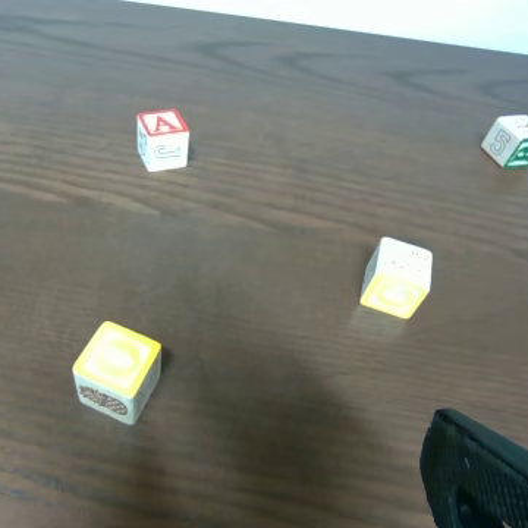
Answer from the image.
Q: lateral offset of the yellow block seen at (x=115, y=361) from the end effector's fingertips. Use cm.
For the yellow block seen at (x=115, y=361): 3.7cm to the left.
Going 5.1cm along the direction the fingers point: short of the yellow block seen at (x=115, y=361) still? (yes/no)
Yes
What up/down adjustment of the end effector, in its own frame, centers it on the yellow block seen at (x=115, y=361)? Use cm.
The up/down move of the end effector in its own frame that lines it up with the yellow block seen at (x=115, y=361) is 5.7cm down.
